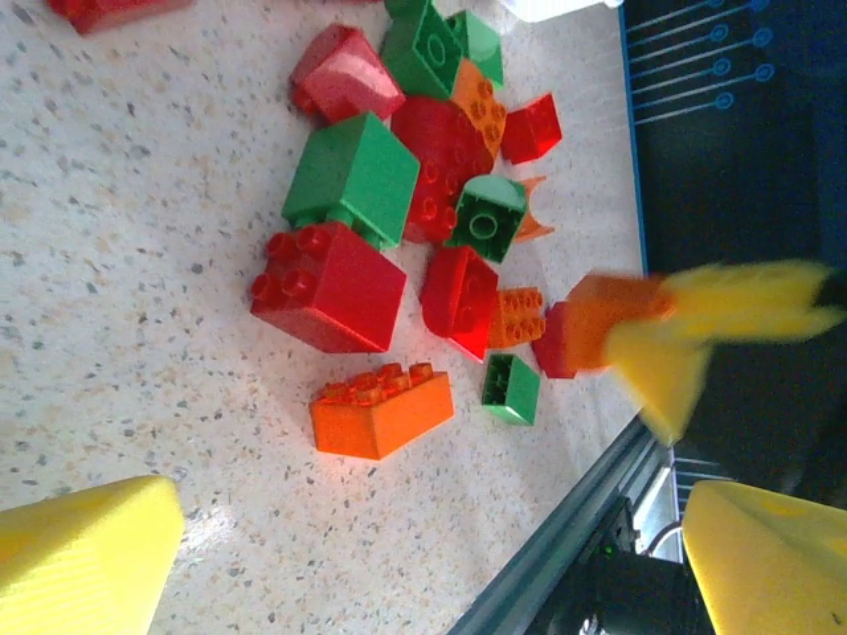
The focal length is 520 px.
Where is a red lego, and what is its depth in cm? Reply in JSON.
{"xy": [327, 290], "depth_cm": 16.1}
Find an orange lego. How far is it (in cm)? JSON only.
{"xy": [365, 417], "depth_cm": 17.6}
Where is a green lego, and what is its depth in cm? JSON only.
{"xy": [357, 172], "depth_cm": 17.5}
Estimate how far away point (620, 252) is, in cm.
52.7
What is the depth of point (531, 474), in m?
0.337
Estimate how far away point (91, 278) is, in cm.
13.6
